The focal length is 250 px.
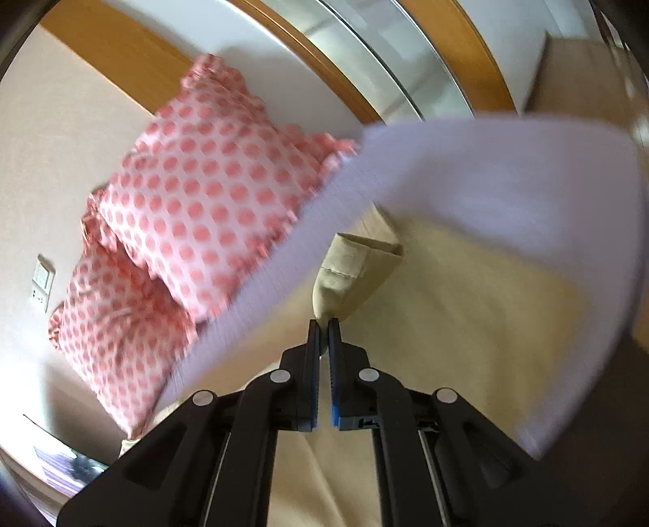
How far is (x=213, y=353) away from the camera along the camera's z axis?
357 mm

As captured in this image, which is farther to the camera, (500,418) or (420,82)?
(420,82)

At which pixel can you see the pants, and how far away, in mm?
(467, 324), 138 mm

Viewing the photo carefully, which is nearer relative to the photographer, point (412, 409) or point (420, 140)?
point (412, 409)

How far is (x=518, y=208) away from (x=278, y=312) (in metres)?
0.278

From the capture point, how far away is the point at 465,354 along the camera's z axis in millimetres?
128

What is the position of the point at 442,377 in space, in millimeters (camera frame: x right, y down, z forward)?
(73, 70, 130)

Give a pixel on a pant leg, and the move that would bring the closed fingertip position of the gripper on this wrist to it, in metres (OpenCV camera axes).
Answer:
[353,268], offset (0.014, -0.034, 0.001)

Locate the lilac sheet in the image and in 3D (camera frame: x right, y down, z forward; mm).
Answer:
(467, 183), at (138, -78, 204)

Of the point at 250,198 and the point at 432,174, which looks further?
the point at 250,198

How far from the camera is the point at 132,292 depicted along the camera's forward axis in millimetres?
454

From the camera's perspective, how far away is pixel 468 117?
255 mm

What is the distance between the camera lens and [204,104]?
1.155 ft

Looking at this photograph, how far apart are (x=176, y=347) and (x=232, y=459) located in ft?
1.641

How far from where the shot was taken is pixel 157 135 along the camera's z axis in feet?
1.119

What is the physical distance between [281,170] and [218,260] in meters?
0.179

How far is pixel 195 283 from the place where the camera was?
385 mm

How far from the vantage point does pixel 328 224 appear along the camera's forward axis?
335mm

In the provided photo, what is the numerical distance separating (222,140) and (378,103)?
34.60 inches

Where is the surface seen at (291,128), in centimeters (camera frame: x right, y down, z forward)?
(-7.0, -28.4, 46.5)
